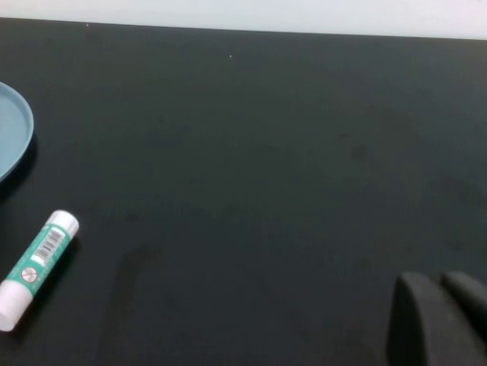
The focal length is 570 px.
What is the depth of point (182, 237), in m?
0.339
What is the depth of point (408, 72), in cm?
49.1
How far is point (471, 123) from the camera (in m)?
0.438
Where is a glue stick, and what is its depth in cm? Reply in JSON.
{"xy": [6, 307], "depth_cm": 27.8}
